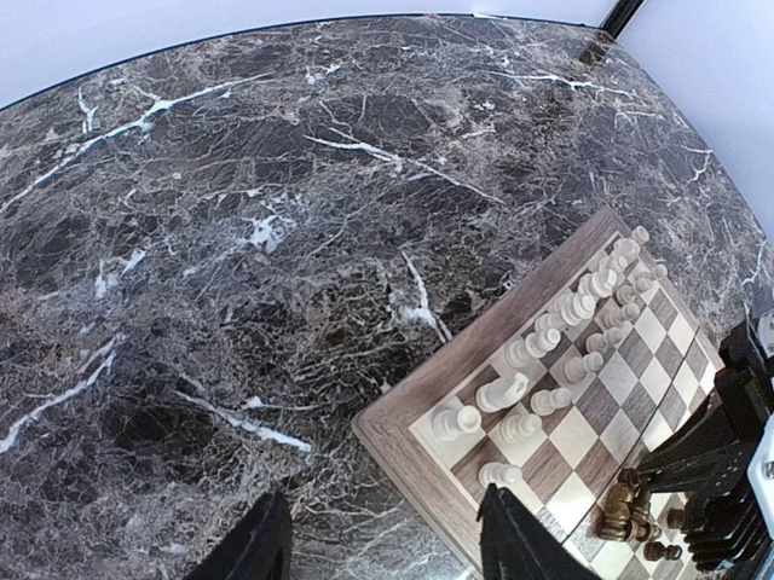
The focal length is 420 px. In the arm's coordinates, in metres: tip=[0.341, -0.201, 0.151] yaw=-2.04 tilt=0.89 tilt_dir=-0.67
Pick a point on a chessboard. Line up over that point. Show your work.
Chessboard: pixel (654, 380)
Where the gripper would land: (326, 491)
Offset right in the image ~ 0.240 m
Offset up in the image ~ 0.060 m
Image right, in the arm's axes = (cos(yaw), sin(yaw)) = (cos(-2.04), sin(-2.04)) = (-0.452, -0.892)
Image up, in the arm's axes = (-sin(yaw), cos(yaw)) = (0.892, -0.452)
Move = offset right * image right + offset up * image up = 0.240 * (-0.452, -0.892) + 0.060 * (0.892, -0.452) = (-0.055, -0.241) m
New position = tip + move = (0.341, -0.201) + (-0.055, -0.241) = (0.286, -0.442) m
Distance to move = sqrt((-0.055)**2 + (-0.241)**2) = 0.247 m
Lined up before the move (within 0.02 m)? 0.247 >= 0.02, so no
